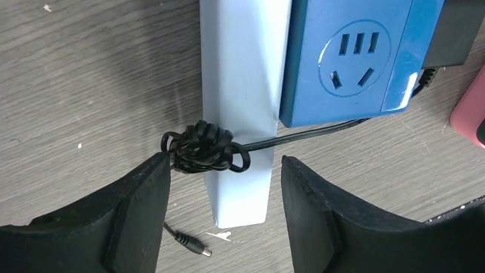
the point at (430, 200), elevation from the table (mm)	0
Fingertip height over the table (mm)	45
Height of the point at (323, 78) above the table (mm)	59
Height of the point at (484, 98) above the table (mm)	18
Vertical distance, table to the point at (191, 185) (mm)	0
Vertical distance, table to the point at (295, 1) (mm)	53
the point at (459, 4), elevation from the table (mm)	41
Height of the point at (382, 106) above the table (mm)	60
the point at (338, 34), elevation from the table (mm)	59
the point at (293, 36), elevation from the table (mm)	54
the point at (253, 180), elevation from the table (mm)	49
